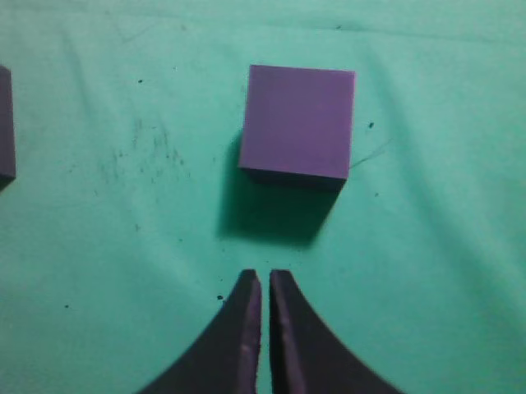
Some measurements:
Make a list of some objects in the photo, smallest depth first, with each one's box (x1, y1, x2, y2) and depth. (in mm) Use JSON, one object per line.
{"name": "purple cube", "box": [239, 65, 355, 190], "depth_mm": 209}
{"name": "purple cube", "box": [0, 66, 16, 187], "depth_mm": 275}

